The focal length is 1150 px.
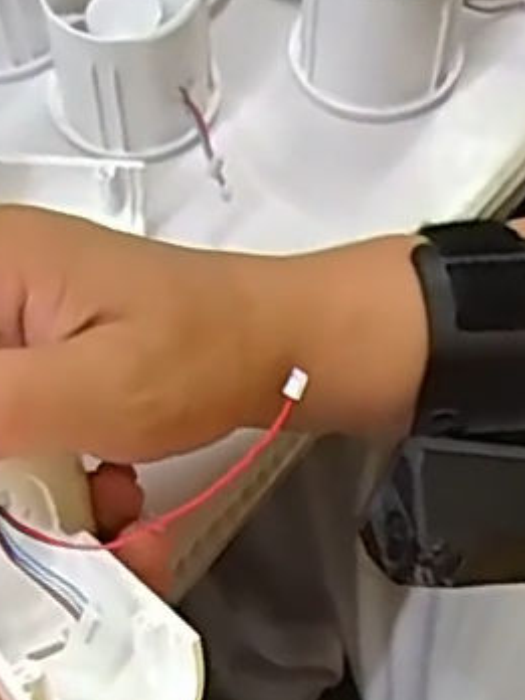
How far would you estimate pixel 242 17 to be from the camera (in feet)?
1.416

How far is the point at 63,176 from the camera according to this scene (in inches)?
14.34

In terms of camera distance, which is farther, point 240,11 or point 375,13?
point 240,11

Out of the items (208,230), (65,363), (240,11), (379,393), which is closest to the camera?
(65,363)

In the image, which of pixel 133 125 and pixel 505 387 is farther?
pixel 133 125

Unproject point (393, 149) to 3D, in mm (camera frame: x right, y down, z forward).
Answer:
(43, -66, 400)

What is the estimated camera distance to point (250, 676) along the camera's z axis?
0.900m

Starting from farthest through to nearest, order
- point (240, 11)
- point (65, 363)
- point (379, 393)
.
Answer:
point (240, 11)
point (379, 393)
point (65, 363)

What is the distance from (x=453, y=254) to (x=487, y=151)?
122 mm

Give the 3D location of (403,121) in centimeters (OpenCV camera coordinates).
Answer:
(4.7, -7.6, 40.5)

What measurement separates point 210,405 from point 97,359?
0.030 metres

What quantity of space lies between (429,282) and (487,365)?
2.5 cm

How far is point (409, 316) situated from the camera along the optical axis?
282 mm

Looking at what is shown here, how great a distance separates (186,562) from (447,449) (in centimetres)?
10.4

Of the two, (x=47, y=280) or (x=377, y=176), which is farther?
(x=377, y=176)

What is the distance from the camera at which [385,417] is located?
0.288 metres

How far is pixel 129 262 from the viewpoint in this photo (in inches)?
10.23

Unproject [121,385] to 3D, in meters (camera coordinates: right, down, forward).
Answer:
(-0.029, 0.007, 0.234)

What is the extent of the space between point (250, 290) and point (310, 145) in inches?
5.57

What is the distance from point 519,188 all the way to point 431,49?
54 mm

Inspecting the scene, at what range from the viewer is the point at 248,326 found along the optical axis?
262 mm

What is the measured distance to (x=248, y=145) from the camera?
0.400 m

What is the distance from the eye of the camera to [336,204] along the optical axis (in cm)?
39.0
